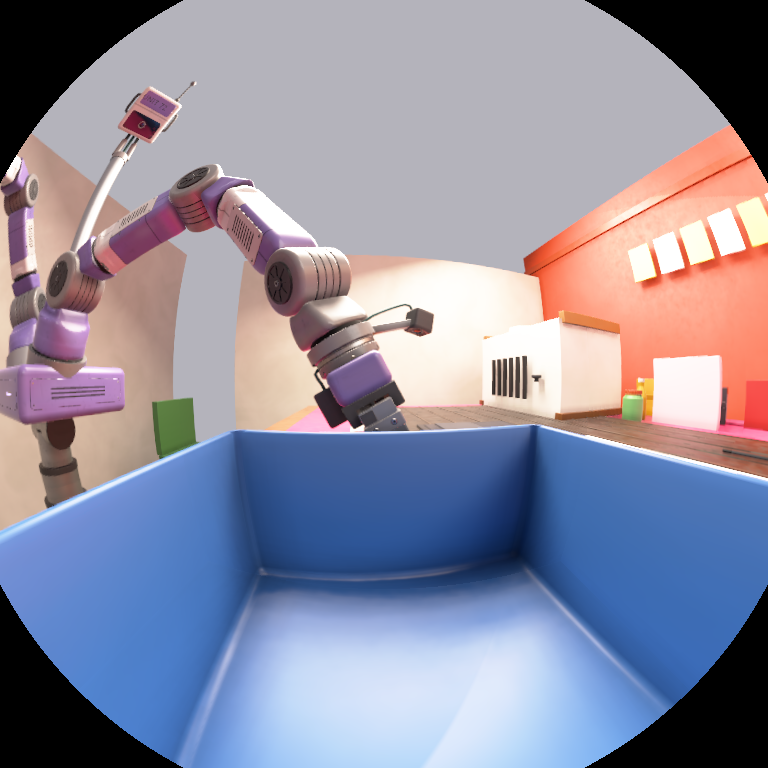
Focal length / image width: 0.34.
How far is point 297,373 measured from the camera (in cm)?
188.9

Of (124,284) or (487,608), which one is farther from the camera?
(124,284)

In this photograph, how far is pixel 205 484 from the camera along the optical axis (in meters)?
0.106

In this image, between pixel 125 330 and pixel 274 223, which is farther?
pixel 125 330

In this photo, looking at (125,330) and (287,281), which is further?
(125,330)

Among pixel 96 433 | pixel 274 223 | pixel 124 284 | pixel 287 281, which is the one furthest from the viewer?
pixel 124 284

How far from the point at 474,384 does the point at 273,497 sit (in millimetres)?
2043

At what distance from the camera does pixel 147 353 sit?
1.566m

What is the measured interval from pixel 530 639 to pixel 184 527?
192 mm

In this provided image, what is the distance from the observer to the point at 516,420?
0.917 metres

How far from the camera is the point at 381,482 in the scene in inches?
6.28

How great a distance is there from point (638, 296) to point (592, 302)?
0.442 m

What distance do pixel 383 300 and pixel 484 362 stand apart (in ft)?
2.957

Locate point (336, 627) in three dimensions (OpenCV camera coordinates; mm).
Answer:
(-28, 146, 106)

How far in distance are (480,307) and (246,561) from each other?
7.320 feet

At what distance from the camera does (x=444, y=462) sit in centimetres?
16.4

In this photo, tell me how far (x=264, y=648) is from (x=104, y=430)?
213.5 cm

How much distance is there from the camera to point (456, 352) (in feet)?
6.589

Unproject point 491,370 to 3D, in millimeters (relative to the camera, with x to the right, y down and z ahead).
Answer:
(642, -81, 1468)

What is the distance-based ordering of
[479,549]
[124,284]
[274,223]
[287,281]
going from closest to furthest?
[479,549]
[287,281]
[274,223]
[124,284]

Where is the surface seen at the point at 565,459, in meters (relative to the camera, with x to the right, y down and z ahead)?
(0.116, 0.048, 0.134)

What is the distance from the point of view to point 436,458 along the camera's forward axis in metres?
0.163

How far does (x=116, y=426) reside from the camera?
1.180m
